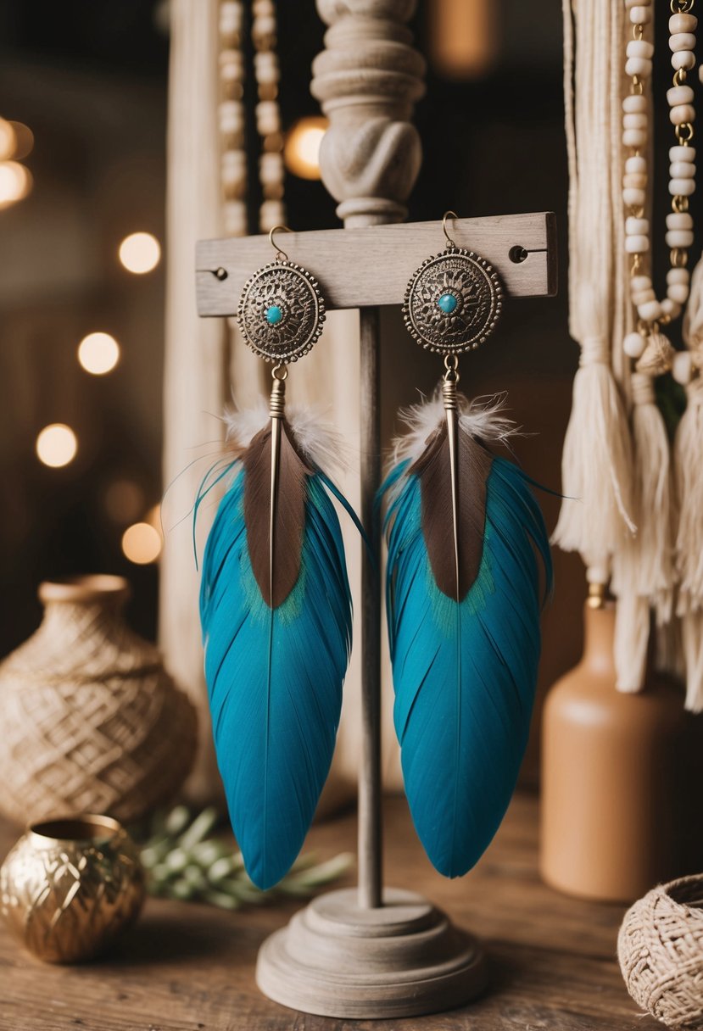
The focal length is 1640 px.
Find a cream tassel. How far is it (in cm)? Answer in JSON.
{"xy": [649, 543], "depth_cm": 41.0}
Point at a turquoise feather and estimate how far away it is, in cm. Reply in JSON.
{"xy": [464, 665], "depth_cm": 36.6}
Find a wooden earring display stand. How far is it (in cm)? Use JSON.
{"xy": [370, 917], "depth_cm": 38.9}
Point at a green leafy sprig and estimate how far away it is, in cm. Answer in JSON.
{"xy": [220, 865], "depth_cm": 44.5}
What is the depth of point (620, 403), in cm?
40.9
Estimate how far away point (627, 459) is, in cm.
40.7
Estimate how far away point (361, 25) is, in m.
0.382
